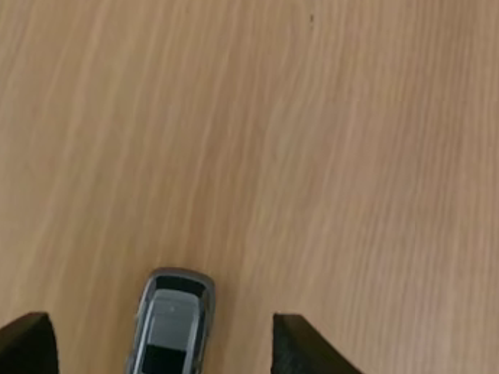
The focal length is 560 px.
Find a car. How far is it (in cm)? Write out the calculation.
Pixel: (177, 299)
Endpoints: (128, 359), (200, 373)
Apparent size = √((200 − 128)² + (373 − 359)²) = 73 px
True size ≈ 2.5 cm
Distance from the camera = focal length × true size / apparent size = 560 × 2.5 / 73 = 19.2 cm
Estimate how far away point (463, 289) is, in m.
0.227
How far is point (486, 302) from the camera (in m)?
0.227
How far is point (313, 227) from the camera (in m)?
0.225
